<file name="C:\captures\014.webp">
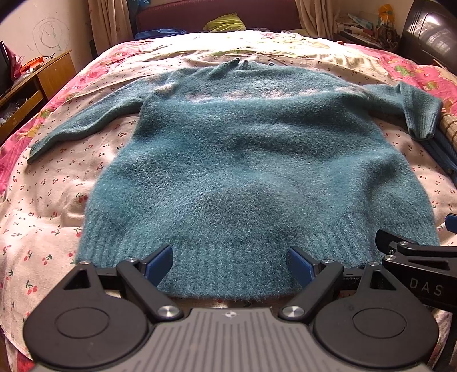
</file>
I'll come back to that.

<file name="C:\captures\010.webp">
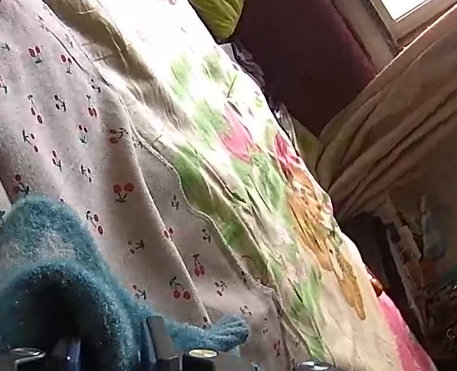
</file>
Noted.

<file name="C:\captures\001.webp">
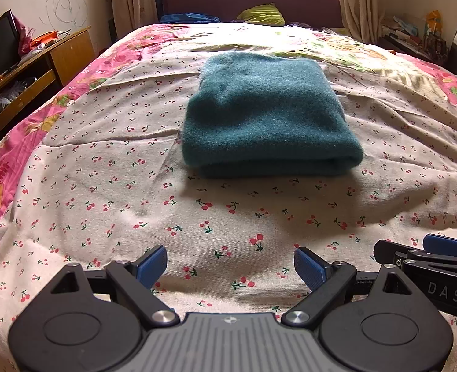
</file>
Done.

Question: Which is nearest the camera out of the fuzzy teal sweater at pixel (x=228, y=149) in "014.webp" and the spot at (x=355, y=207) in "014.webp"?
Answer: the spot at (x=355, y=207) in "014.webp"

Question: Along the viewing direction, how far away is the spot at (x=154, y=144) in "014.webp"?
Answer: ~278 millimetres

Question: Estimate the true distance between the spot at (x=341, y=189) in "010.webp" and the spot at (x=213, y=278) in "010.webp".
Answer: ~1546 millimetres

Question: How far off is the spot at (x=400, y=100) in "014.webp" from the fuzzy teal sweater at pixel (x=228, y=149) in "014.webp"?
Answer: ~410 millimetres

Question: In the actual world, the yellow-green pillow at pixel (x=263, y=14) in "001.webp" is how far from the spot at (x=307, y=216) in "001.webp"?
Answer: ~1895 millimetres

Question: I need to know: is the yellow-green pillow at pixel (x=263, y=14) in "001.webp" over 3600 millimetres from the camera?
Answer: no

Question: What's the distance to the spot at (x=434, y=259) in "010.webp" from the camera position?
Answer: ~2063 millimetres

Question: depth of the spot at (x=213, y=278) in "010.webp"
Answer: ~419 millimetres

